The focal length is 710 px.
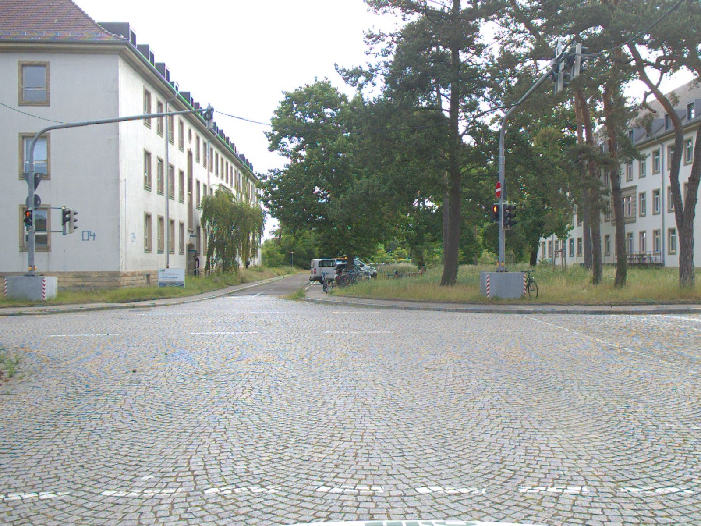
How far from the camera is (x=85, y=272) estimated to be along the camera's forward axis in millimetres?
36507

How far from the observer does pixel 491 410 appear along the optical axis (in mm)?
7361

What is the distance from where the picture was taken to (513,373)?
9.80 m

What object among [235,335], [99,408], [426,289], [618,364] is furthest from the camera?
[426,289]

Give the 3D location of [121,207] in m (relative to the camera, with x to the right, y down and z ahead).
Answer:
(-11.67, -2.69, 36.66)

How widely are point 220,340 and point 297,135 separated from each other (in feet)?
106

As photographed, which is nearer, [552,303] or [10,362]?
[10,362]

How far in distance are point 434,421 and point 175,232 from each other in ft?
143

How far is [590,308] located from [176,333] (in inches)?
535

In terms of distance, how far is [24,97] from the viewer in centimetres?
3652

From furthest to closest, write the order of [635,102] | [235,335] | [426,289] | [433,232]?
1. [433,232]
2. [426,289]
3. [635,102]
4. [235,335]

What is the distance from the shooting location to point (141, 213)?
40.4 m

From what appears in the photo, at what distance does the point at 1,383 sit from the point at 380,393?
5237 millimetres

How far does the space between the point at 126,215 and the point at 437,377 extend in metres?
31.1

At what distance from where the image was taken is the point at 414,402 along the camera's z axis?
7795 millimetres

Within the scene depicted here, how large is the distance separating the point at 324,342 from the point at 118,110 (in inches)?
1058

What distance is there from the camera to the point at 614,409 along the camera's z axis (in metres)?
7.33

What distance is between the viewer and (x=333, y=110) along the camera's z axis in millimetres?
46317

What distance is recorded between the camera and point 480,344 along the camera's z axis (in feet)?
43.5

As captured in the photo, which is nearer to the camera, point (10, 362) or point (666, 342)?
point (10, 362)

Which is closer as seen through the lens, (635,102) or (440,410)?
(440,410)

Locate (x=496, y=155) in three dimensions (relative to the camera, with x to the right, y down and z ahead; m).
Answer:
(5.86, -4.10, 28.10)

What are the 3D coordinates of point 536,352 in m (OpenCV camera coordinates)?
(3.22, 1.47, 12.08)
